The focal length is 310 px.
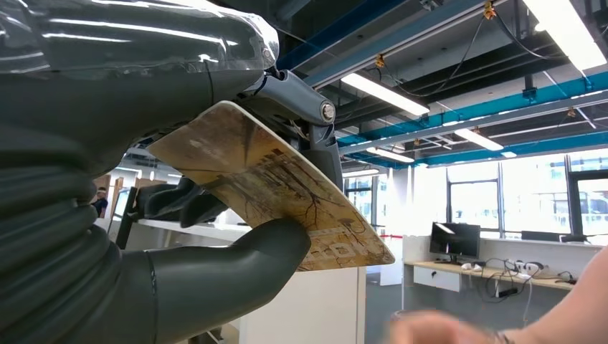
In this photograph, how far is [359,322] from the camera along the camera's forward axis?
19.17 inches

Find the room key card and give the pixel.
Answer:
[279,182]
